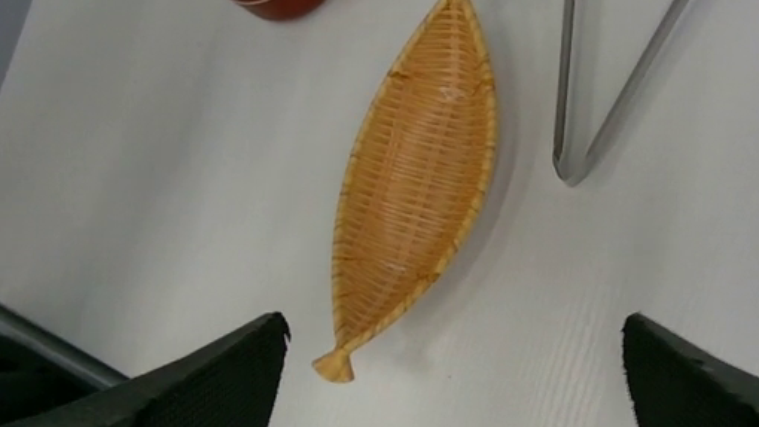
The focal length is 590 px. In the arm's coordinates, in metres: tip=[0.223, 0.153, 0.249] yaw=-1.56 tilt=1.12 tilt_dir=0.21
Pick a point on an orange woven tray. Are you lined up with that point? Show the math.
Orange woven tray: pixel (420, 170)
Going straight down, the gripper lands at: (591, 348)
Error right in the image ≈ -0.115 m
Error up in the image ≈ 0.126 m
Image right, in the arm's axes = (cos(yaw), sin(yaw)) = (cos(-1.56), sin(-1.56)) = (0.011, -1.000)
Image up, in the arm's axes = (-sin(yaw), cos(yaw)) = (1.000, 0.011)
Move = error right × image right + error up × image up = -0.115 × (0.011, -1.000) + 0.126 × (1.000, 0.011) = (0.125, 0.116) m
New position = tip + move = (0.223, 0.153) + (0.125, 0.116) = (0.348, 0.269) m
Distance to move = √(0.125² + 0.116²) = 0.171 m
Lined up (within 0.02 m)? 0.171 ≥ 0.02, so no
